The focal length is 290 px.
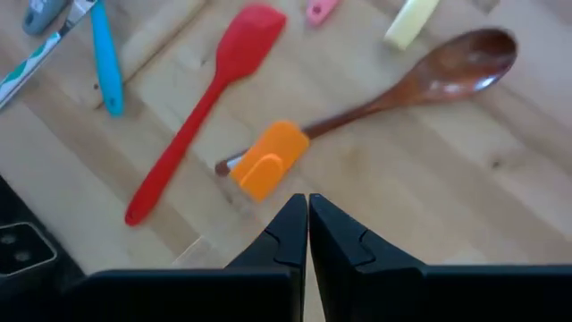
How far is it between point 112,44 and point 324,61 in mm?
175

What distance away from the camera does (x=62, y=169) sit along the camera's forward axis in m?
0.254

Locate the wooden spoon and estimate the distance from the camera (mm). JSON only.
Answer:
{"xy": [420, 80], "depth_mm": 205}

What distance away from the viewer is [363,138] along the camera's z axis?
21.6 cm

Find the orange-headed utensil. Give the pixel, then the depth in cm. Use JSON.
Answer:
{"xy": [266, 161], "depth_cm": 21.2}

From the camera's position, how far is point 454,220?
0.204 m

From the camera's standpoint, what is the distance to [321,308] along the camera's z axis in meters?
0.215

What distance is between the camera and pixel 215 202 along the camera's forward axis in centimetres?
23.1

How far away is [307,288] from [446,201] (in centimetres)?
11.9

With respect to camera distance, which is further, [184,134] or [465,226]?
[184,134]

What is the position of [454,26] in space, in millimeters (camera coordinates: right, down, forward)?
(124, -97, 211)

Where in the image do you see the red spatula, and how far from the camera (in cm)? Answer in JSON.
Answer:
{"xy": [201, 113], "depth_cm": 23.5}

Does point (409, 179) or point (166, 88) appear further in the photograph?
point (166, 88)

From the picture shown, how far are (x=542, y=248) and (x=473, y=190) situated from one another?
0.057 m

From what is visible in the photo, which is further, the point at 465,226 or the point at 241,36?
the point at 241,36

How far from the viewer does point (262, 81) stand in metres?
0.230

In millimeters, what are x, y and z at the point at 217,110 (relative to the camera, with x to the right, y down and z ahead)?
(-53, -39, 235)

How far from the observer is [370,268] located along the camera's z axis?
5.8cm

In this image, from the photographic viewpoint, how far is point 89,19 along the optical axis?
257 millimetres

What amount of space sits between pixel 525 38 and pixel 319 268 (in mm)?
229
